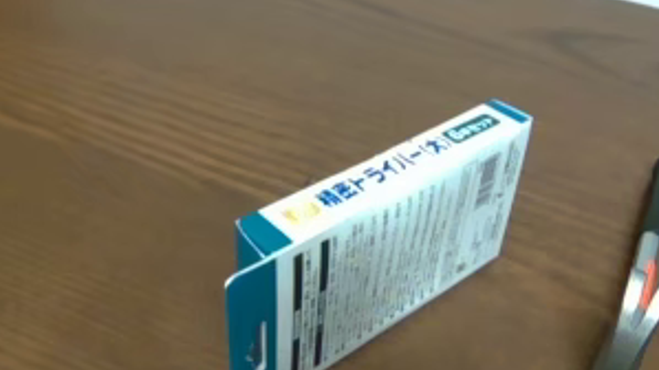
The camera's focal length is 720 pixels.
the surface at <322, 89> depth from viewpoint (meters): 0.436
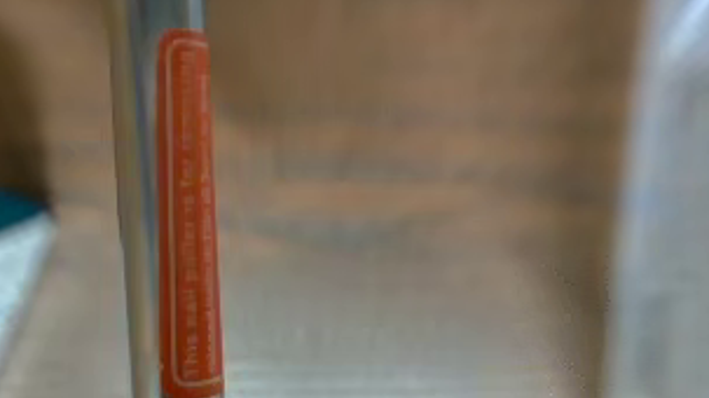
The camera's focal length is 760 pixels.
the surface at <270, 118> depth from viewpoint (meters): 0.212
